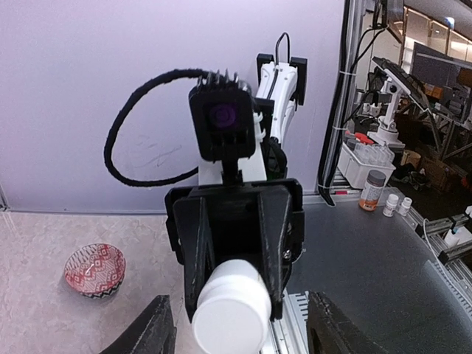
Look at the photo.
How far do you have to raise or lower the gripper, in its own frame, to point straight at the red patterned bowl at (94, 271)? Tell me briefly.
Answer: Move 26.0 cm down.
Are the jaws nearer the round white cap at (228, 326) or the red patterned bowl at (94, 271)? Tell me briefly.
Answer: The round white cap, it's closer.
